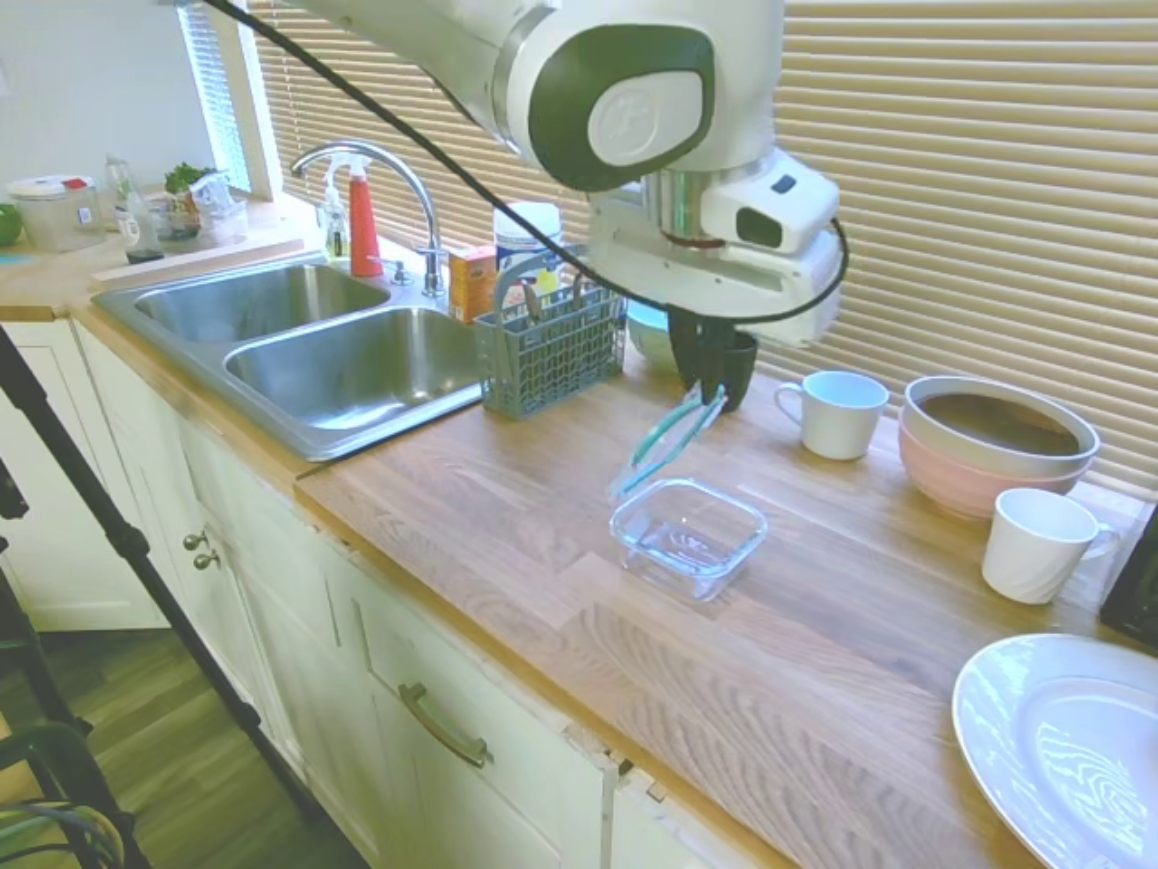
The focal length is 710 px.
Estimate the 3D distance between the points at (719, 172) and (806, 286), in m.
0.092
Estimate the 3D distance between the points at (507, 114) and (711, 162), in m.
0.128
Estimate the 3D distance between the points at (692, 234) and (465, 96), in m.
0.170
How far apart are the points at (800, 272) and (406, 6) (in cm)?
28.0
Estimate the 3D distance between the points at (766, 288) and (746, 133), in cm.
10.5
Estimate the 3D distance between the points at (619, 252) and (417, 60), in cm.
19.9
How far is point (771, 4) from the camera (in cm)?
38.4
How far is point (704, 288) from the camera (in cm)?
52.3
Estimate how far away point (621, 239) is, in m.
0.546
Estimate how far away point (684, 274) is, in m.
0.527
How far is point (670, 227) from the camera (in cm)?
47.5
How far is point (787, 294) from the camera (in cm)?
47.9
